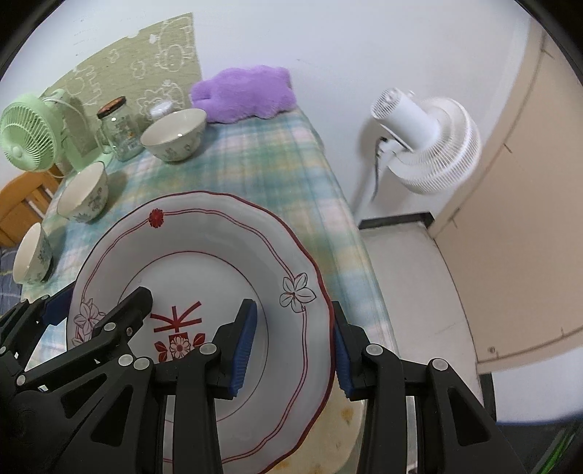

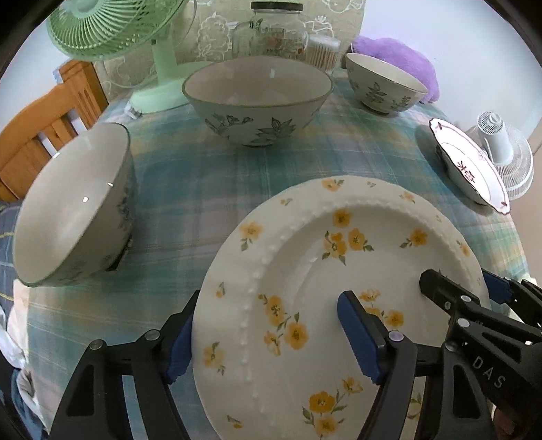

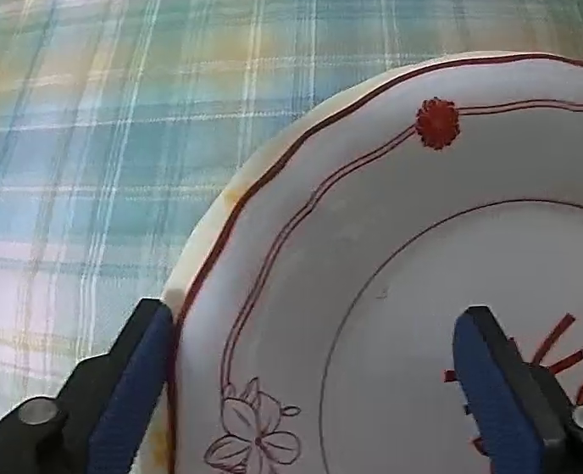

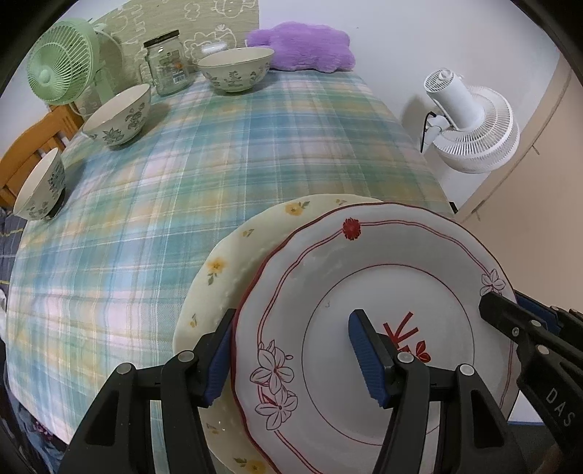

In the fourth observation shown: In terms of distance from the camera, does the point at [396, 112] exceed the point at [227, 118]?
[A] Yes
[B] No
A
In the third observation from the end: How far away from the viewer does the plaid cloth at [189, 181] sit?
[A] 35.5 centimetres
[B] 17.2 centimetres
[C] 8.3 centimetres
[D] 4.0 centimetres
B
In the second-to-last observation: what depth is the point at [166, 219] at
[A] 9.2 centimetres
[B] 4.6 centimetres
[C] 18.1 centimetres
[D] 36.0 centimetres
C
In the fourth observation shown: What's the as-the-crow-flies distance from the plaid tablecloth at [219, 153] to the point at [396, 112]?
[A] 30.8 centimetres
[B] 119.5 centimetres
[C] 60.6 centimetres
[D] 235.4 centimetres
C
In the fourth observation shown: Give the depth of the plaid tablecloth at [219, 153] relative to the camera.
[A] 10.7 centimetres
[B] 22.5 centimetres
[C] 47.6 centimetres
B
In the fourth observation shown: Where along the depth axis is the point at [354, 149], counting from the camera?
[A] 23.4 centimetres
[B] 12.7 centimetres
A
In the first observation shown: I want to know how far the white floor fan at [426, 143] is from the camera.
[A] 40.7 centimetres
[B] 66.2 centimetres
A
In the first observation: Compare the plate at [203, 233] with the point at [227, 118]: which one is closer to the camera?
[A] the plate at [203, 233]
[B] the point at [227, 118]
A
